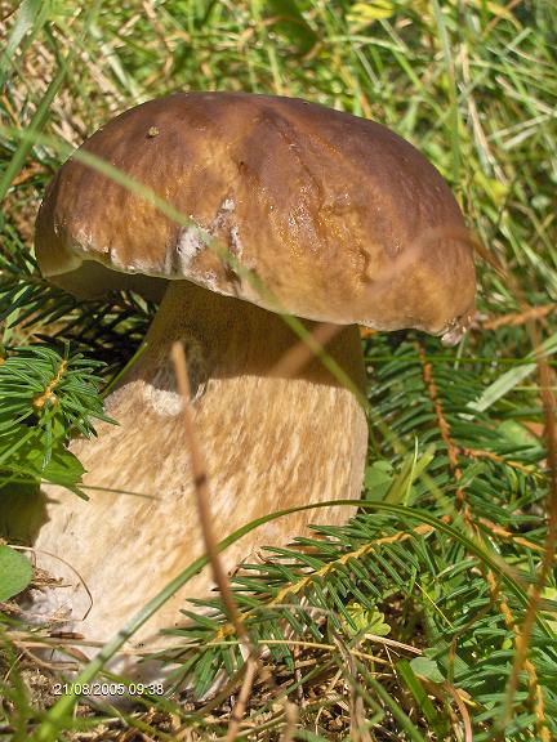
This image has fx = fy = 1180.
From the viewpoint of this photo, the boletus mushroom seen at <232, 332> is 14.2 in away.
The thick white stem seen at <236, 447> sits 14.1 in from the camera.
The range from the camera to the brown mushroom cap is 12.4 in.
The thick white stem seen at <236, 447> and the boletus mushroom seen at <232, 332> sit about 1.4 in from each other.
